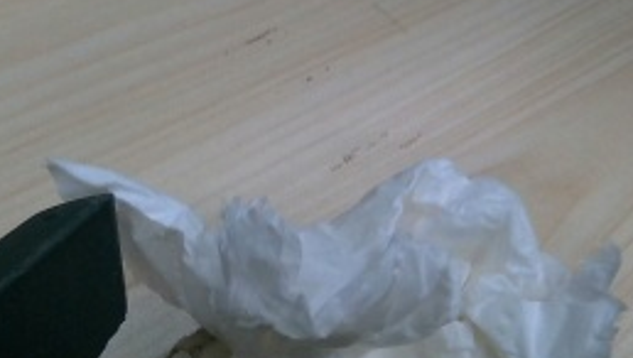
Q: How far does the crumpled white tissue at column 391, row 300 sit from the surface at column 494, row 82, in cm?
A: 12.1 cm
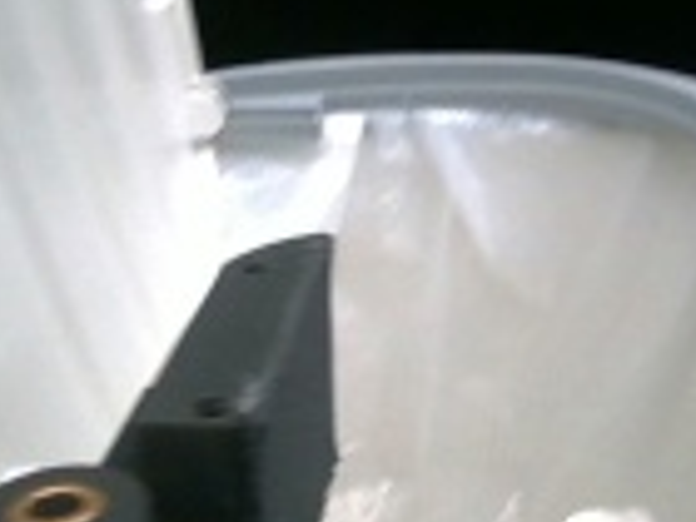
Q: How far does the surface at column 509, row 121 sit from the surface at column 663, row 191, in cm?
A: 4.3 cm
